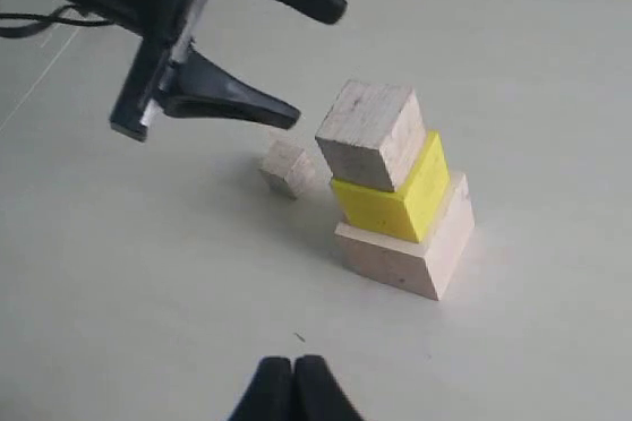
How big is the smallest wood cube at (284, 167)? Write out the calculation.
Real size ≈ 5.4 cm
Opposite edges: (266, 155), (308, 183)
Apparent size = √((308 − 266)² + (183 − 155)²) = 50 px
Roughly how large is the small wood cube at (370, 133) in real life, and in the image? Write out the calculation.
Real size ≈ 6.7 cm
Opposite edges: (356, 184), (385, 85)
Apparent size = √((385 − 356)² + (184 − 85)²) = 103 px
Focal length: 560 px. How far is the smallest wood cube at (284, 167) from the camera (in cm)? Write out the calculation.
Depth = focal length × real size ÷ apparent size = 560 × 5.4 ÷ 50 = 60.5 cm
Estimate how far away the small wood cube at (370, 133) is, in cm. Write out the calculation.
Depth = focal length × real size ÷ apparent size = 560 × 6.7 ÷ 103 = 36.4 cm
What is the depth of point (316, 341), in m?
0.501
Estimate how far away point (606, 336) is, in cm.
41.8
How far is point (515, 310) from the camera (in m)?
0.451
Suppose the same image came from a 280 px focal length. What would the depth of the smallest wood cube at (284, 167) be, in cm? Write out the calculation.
Depth = focal length × real size ÷ apparent size = 280 × 5.4 ÷ 50 = 30.2 cm
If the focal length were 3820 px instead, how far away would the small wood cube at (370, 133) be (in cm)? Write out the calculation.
Depth = focal length × real size ÷ apparent size = 3820 × 6.7 ÷ 103 = 248.5 cm
